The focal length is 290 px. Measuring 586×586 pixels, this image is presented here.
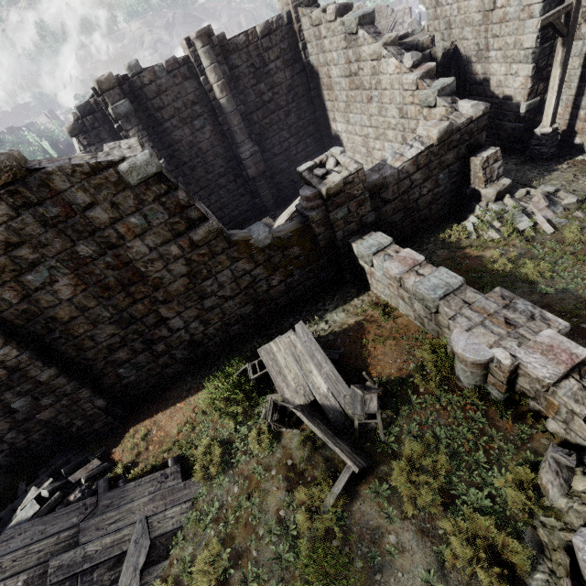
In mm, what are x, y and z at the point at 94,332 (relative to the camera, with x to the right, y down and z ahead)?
(-5064, 1017, 7484)

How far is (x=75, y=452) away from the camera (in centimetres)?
829

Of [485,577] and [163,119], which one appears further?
[163,119]

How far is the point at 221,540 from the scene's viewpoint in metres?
5.59

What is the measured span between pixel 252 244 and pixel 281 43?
11816mm

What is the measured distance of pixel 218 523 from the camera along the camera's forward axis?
5836mm

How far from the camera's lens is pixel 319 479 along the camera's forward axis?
563 centimetres

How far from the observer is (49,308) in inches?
266

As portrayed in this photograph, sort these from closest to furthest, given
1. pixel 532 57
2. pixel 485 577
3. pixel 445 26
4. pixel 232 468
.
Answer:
pixel 485 577
pixel 232 468
pixel 532 57
pixel 445 26

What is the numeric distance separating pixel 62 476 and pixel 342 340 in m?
8.21

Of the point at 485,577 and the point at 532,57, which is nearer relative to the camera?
the point at 485,577

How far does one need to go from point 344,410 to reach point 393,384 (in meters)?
1.24

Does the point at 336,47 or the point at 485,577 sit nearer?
the point at 485,577

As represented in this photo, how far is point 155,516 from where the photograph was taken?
6059 millimetres

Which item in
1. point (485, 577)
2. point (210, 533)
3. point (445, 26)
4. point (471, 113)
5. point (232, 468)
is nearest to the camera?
point (485, 577)

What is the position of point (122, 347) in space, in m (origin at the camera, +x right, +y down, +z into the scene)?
(-4.67, 1.49, 8.01)

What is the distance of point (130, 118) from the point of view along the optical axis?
1205 cm

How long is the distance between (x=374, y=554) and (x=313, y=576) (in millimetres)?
1068

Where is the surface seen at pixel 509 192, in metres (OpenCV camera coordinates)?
(7.15, -3.31, 9.68)

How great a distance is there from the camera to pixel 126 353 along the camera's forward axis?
8164 millimetres

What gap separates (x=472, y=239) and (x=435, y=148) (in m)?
3.02

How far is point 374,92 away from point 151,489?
14600mm

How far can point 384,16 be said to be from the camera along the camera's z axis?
29078 millimetres
